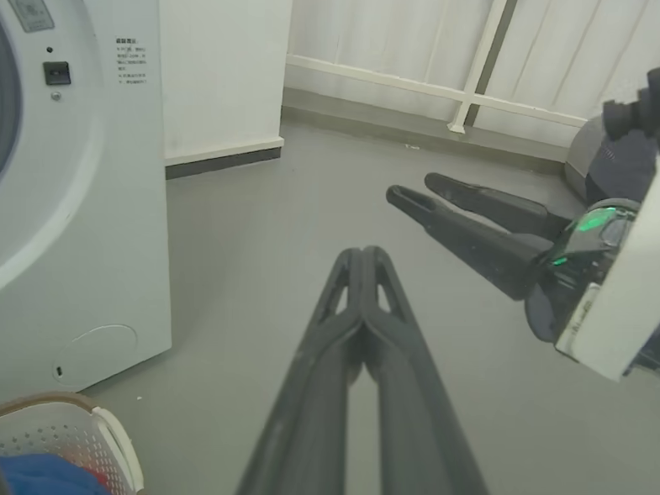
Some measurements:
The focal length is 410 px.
How far off is the surface at [101, 354] from whoever took this picture?
A: 63.1 cm
B: 135.0 cm
A
the surface at [433, 54] or the surface at [122, 477] nearer to camera
A: the surface at [122, 477]
B: the surface at [433, 54]
A
Work out how much farther the surface at [517, 154] lies from the camera than the surface at [239, 39] does.
A: 101.6 cm
B: 162.1 cm
C: 63.7 cm
C
